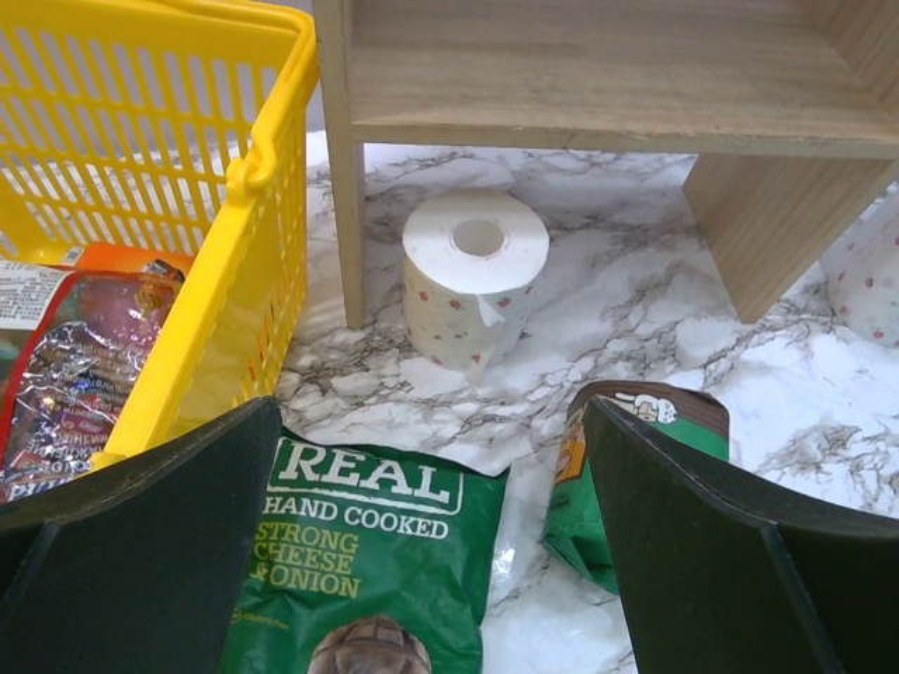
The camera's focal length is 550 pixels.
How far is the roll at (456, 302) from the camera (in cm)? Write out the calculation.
Actual size ≈ 15.0 cm
Endpoints: (438, 364), (491, 191)
Size in the image = √((491 - 438)² + (364 - 191)²) = 181 px
Distance from the camera = focal length × actual size / size in the image = 550 × 15.0 / 181 = 45.6 cm
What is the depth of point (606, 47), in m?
0.394
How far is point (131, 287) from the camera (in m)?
0.402
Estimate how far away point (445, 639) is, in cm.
33.3
